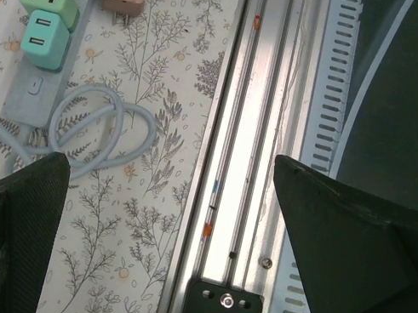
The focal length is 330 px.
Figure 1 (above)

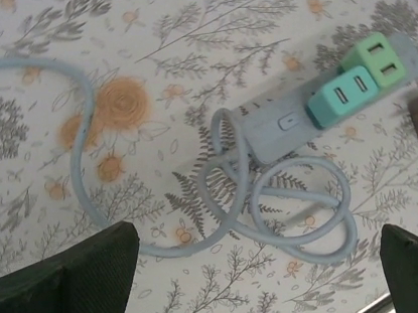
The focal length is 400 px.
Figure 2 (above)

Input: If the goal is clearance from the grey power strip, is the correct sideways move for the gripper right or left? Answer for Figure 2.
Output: Left
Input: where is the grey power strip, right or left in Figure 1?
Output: Left
